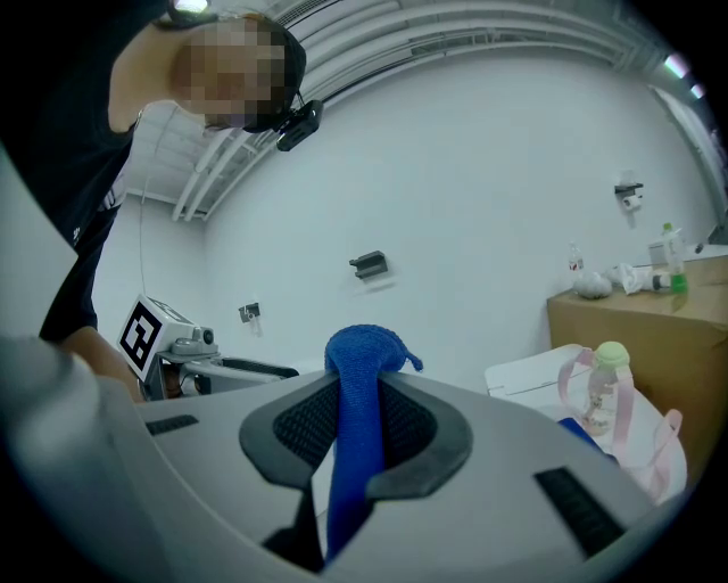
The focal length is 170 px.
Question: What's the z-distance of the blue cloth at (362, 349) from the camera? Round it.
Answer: I'd say 10cm.

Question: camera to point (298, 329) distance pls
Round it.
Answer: 117cm, roughly.

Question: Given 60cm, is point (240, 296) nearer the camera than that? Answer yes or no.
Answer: No

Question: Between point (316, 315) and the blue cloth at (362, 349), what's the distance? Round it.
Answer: That's roughly 105cm.

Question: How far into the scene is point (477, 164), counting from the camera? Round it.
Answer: Point (477, 164) sits about 71cm away.

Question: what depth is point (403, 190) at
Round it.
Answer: It's roughly 88cm from the lens.

